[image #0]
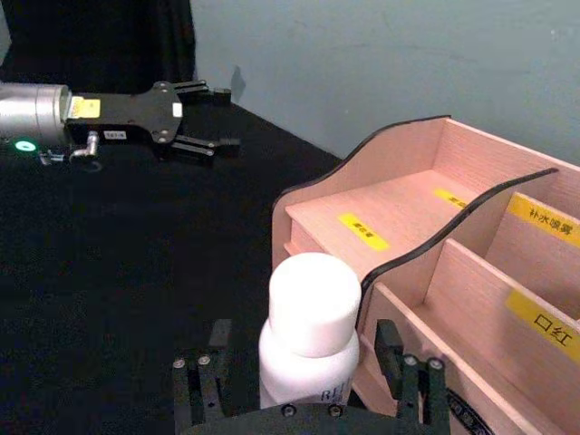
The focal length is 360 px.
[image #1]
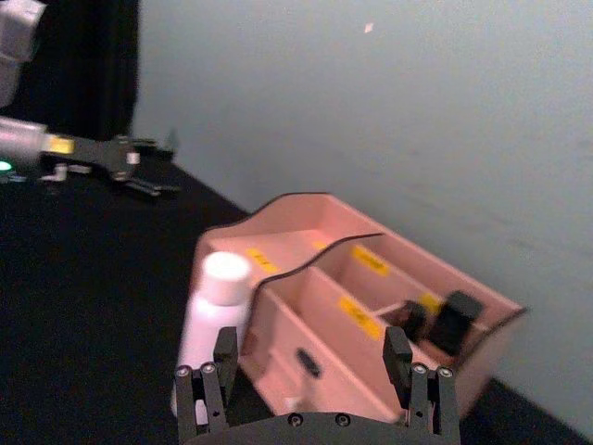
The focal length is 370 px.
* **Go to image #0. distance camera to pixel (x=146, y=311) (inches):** 12
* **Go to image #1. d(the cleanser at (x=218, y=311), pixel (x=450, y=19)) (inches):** 17
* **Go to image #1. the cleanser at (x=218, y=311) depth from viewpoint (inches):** 10
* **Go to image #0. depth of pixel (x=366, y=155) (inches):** 12
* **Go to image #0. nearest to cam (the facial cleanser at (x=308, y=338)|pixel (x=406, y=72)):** facial cleanser at (x=308, y=338)
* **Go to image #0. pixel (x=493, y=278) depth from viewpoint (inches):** 8
